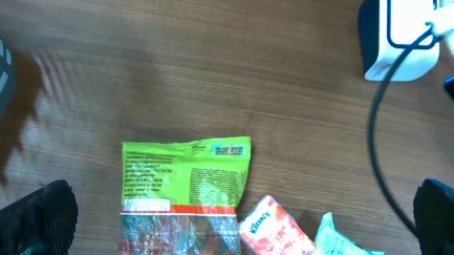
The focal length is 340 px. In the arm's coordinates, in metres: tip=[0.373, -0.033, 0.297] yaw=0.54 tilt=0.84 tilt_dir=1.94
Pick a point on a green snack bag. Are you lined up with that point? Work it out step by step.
Green snack bag: pixel (185, 177)
Going straight down, the gripper lands at: (195, 206)
Offset right in the picture ≈ -0.013 m
Offset up in the picture ≈ 0.029 m
Picture right, in the arm's axes = (cos(yaw), sin(yaw)) = (cos(0.54), sin(0.54)) = (0.858, 0.514)
Picture up, in the arm's axes = (-sin(yaw), cos(yaw)) = (-0.514, 0.858)
Move = offset right · picture right + offset up · picture up = -0.013 · (0.858, 0.514) + 0.029 · (-0.514, 0.858) = (-0.026, 0.018) m
New position = tip + move = (0.373, -0.033) + (-0.026, 0.018) = (0.347, -0.015) m
Distance to move = √((-0.026)² + 0.018²) = 0.032 m
Lined up (within 0.02 m)? 0.032 ≥ 0.02, so no
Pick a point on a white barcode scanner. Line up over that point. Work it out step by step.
White barcode scanner: pixel (398, 5)
Going straight down, the gripper lands at: (195, 206)
Offset right in the picture ≈ 0.238 m
Offset up in the picture ≈ 0.238 m
Picture right, in the arm's axes = (cos(yaw), sin(yaw)) = (cos(0.54), sin(0.54)) = (0.858, 0.514)
Picture up, in the arm's axes = (-sin(yaw), cos(yaw)) = (-0.514, 0.858)
Move = offset right · picture right + offset up · picture up = 0.238 · (0.858, 0.514) + 0.238 · (-0.514, 0.858) = (0.082, 0.327) m
New position = tip + move = (0.373, -0.033) + (0.082, 0.327) = (0.455, 0.294) m
Distance to move = √(0.082² + 0.327²) = 0.337 m
Already lined up (within 0.02 m)? 0.337 ≥ 0.02, so no
